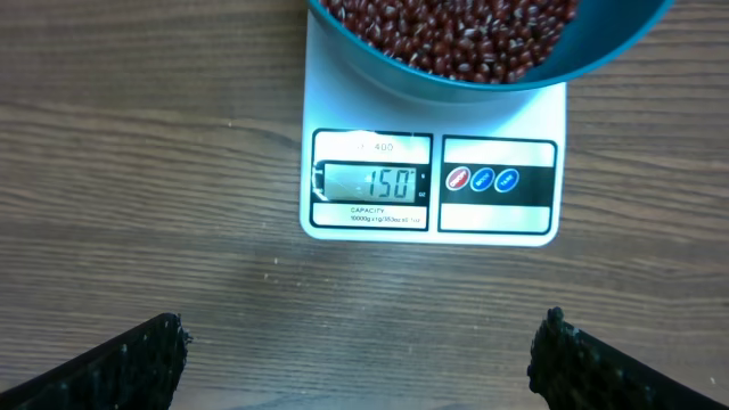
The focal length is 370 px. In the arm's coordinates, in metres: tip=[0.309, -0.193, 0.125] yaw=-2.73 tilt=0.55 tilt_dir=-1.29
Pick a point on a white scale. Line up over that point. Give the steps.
White scale: pixel (332, 97)
Spot straight below the gripper: (347, 279)
Error right in the image ≈ -0.011 m
Error up in the image ≈ 0.104 m
Image right, in the arm's axes = (cos(yaw), sin(yaw)) = (cos(-2.73), sin(-2.73)) = (-0.916, -0.400)
Image up, in the arm's axes = (-sin(yaw), cos(yaw)) = (0.400, -0.916)
Move = error right × image right + error up × image up = -0.011 × (-0.916, -0.400) + 0.104 × (0.400, -0.916) = (0.052, -0.091) m
Goal = tip + move = (0.309, -0.193) + (0.052, -0.091) = (0.361, -0.284) m
Length of the move = √(0.052² + (-0.091)²) = 0.105 m
Lined up before the move (within 0.02 m)? 0.105 ≥ 0.02, so no
